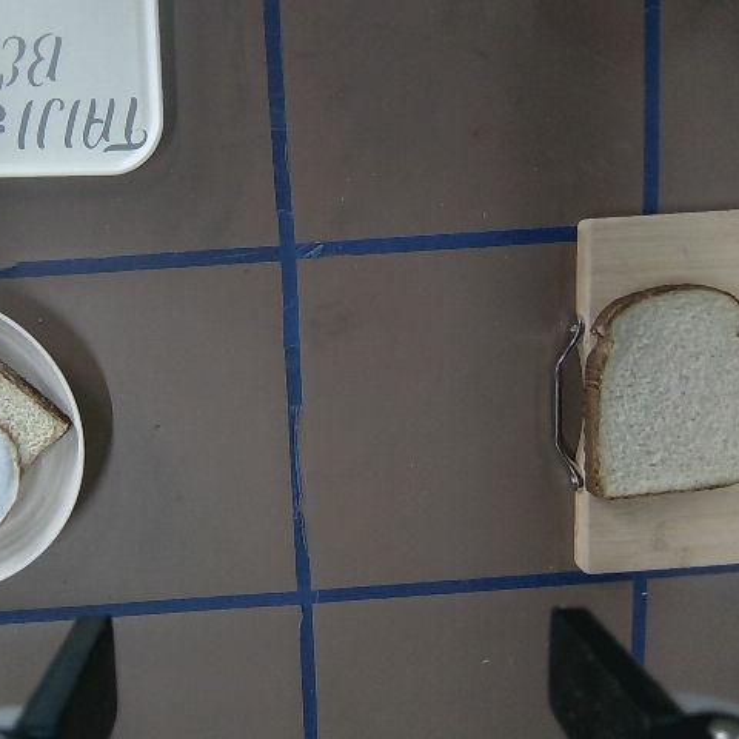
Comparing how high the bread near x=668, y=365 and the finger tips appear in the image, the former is higher.
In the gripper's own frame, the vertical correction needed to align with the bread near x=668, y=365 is 28mm up.
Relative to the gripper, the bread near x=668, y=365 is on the right.
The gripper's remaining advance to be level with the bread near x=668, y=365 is 298mm.
